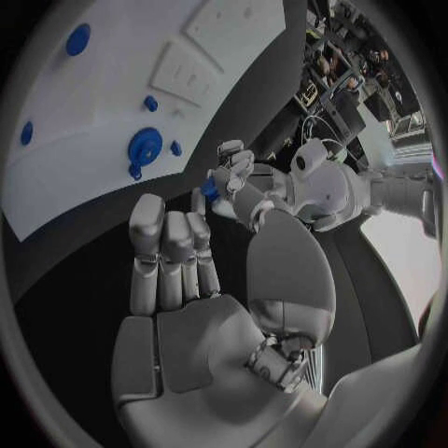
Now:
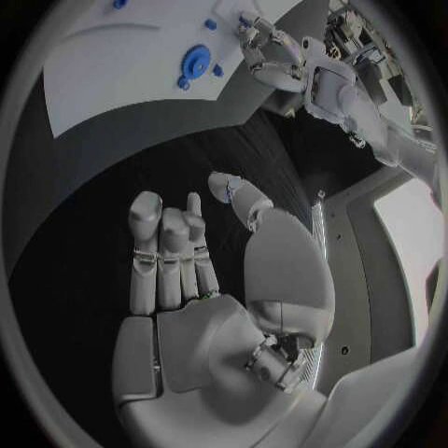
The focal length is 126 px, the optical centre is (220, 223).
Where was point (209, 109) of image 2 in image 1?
[177, 181]
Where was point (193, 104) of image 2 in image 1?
[156, 182]
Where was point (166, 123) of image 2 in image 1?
[128, 206]
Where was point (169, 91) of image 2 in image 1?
[122, 183]
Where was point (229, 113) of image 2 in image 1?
[202, 177]
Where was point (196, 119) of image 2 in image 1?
[163, 193]
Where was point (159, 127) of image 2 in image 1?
[121, 211]
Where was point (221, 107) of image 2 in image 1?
[191, 175]
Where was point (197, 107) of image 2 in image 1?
[161, 184]
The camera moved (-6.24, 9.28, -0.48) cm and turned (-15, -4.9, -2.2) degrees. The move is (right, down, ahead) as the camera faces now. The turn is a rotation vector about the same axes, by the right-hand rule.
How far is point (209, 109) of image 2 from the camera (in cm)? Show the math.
Same point in image 1: (177, 181)
Lens distortion: too large to triangulate
Estimated depth ≈ 34.4 cm
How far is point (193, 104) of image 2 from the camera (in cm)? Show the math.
Same point in image 1: (156, 182)
Lens distortion: too large to triangulate
Estimated depth ≈ 27.1 cm
